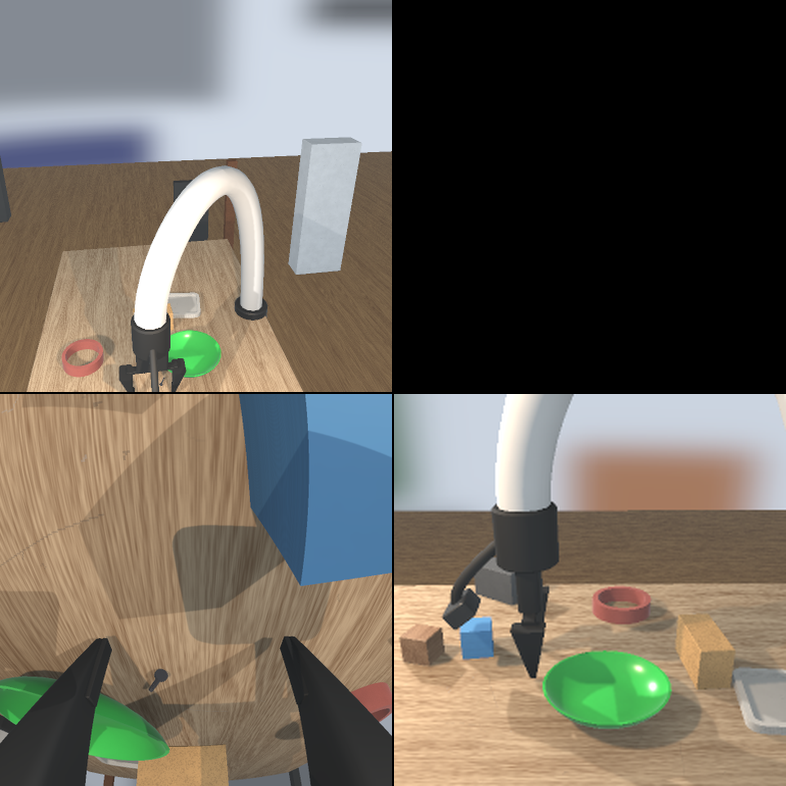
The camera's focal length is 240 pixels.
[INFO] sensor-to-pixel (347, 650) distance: 4.6 in
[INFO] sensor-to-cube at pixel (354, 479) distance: 1.0 in
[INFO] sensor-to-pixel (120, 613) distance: 3.7 in
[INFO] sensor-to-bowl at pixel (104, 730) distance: 7.0 in
